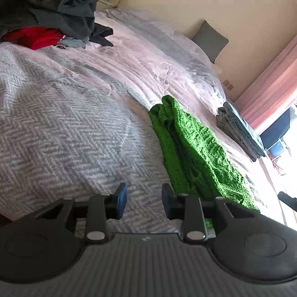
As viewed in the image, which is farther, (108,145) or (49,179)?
(108,145)

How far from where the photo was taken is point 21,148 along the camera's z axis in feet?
0.451

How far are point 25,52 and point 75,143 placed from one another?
10.83 inches

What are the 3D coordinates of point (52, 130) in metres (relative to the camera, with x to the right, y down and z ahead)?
(-0.102, -0.019, 0.161)

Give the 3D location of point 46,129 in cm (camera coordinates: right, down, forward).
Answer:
(-10.7, -1.9, 15.8)

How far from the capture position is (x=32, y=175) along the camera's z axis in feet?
0.440

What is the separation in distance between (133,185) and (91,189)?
0.151ft

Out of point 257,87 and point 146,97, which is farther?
point 257,87

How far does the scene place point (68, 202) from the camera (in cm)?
8.5

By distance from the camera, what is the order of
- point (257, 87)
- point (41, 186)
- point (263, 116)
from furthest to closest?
point (257, 87) → point (263, 116) → point (41, 186)

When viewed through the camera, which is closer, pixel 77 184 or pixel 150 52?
pixel 77 184

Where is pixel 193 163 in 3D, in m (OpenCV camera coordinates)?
(0.061, 0.021, 0.227)

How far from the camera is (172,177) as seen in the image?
0.761ft

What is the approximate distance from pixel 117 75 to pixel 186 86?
0.578 metres

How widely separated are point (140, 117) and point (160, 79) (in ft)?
1.428

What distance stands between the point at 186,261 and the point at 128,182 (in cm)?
13.7

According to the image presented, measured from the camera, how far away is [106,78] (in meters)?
0.346

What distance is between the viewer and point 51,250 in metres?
0.046

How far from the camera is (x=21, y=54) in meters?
0.235

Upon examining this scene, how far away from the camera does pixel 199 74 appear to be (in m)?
1.374

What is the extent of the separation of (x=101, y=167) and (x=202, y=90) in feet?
3.645

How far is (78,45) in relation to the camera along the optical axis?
16.06 inches

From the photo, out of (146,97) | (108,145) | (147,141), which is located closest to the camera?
(108,145)
